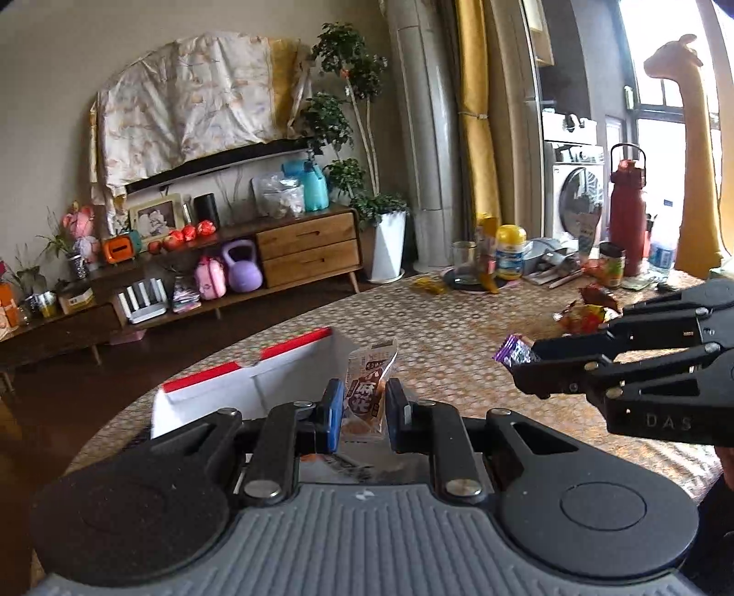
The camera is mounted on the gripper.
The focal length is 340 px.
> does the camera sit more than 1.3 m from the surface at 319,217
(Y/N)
Y.
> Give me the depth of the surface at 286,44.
Roughly 1.40 m.
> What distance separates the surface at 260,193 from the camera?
Roughly 1.65 m.
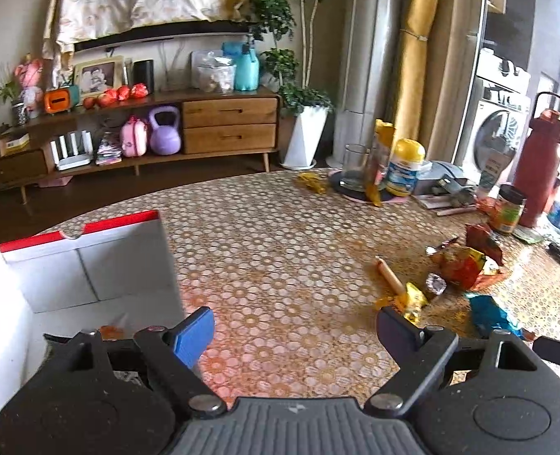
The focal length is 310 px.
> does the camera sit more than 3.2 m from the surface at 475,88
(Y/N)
N.
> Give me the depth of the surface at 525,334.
Roughly 0.27 m.
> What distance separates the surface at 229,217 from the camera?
Roughly 0.48 m.
